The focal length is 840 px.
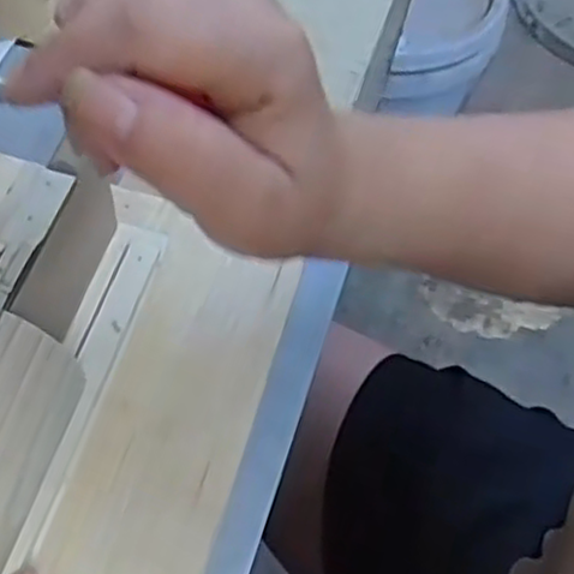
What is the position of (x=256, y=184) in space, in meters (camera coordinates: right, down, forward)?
(-0.008, -0.025, 0.205)

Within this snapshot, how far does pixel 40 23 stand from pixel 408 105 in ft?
1.958

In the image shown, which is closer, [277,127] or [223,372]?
[277,127]

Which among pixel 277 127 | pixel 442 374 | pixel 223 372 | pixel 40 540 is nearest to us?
pixel 277 127

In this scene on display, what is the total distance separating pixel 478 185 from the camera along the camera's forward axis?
0.922ft

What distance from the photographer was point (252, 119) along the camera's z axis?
20.2 centimetres

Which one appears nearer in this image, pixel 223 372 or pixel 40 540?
pixel 40 540

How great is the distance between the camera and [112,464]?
1.256 feet

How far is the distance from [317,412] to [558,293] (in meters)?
0.301

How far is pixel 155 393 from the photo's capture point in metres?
0.398

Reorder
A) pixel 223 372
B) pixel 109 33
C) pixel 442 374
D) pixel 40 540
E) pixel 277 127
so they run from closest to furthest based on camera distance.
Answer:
pixel 109 33, pixel 277 127, pixel 40 540, pixel 223 372, pixel 442 374

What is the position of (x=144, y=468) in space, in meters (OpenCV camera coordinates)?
(-0.066, 0.083, 0.387)

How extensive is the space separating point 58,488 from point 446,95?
811mm

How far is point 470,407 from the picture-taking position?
565 mm

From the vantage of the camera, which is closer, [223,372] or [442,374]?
[223,372]

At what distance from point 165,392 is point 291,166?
21.5cm

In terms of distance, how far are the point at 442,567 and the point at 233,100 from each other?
0.364m

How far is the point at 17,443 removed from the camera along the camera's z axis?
0.308 metres

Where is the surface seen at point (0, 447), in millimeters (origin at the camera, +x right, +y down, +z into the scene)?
(-105, 58, 302)

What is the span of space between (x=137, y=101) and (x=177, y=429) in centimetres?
23.7

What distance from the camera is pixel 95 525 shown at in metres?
0.369

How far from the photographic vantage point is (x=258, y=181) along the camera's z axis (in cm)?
20.6

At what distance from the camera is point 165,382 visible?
0.399 metres
